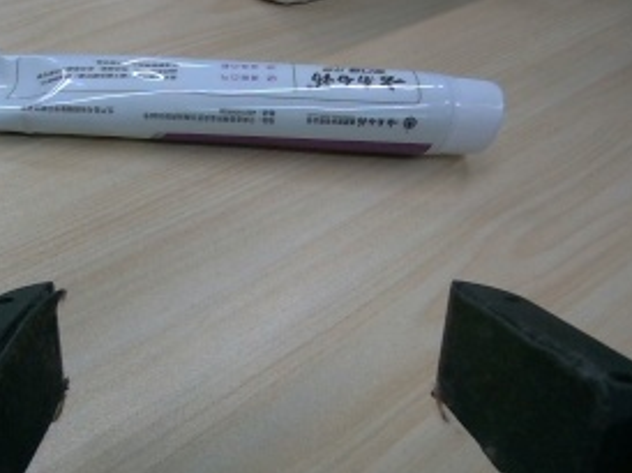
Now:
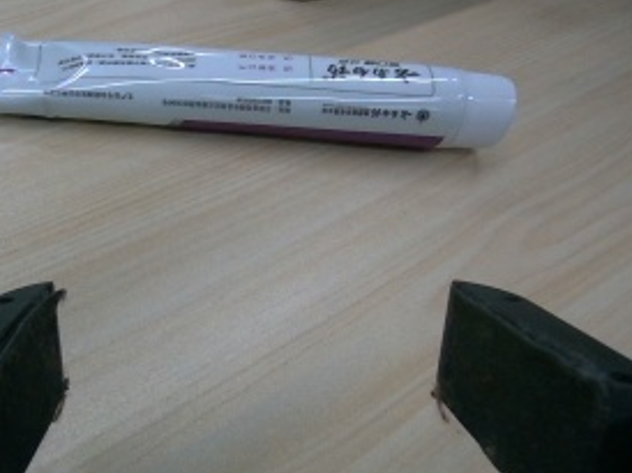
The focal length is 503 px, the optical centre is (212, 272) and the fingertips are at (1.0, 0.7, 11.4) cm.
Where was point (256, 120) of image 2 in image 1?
[241, 132]
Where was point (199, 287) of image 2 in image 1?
[185, 306]
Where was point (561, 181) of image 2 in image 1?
[551, 185]
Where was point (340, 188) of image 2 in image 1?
[328, 198]
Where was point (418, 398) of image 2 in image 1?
[411, 415]
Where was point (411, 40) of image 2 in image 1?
[397, 43]
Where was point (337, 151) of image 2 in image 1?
[324, 160]
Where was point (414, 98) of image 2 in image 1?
[399, 105]
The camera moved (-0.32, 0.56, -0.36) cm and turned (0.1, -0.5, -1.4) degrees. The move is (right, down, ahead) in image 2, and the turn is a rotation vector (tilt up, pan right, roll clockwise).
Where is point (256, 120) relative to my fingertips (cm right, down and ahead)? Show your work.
In image 1: (241, 132)
Lens distortion: small, but there's too little parallax to triangulate reliably
Depth ~ 18.5 cm
Right of the camera = (x - centre x) * depth / focal length = (256 - 212) * 18.5 / 503 = 1.6 cm
Down from the camera = (y - centre y) * depth / focal length = (120 - 272) * 18.5 / 503 = -5.6 cm
Offset = (right, down, depth) - fingertips = (1.6, -5.6, 18.5) - (1.0, 0.7, 11.4) = (0.6, -6.3, 7.1) cm
Between the fingers? no
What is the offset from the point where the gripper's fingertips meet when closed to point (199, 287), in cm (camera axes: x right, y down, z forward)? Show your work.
In image 1: (185, 306)
Lens distortion: small
With the camera's turn undone = (185, 306) rotated by (-0.1, 0.5, 1.4) degrees = (189, 306)
Shift in y = 306 - 287 = 19 px
Pixels from centre = 306 - 272 = 34 px
Depth = (focal length * move down - pixels from centre * move ahead) / shift = (503 * 0.56 - 34 * (-0.36)) / 19 = (281.68 - (-12.24)) / 19 = 293.92 / 19 = 15.5 cm
Right of the camera = (x - centre x) * depth / focal length = (199 - 212) * 15.5 / 503 = -0.4 cm
Down from the camera = (y - centre y) * depth / focal length = (287 - 272) * 15.5 / 503 = 0.5 cm
Offset = (right, down, depth) - fingertips = (-0.4, 0.5, 15.5) - (1.0, 0.7, 11.4) = (-1.4, -0.2, 4.1) cm
Between the fingers? no
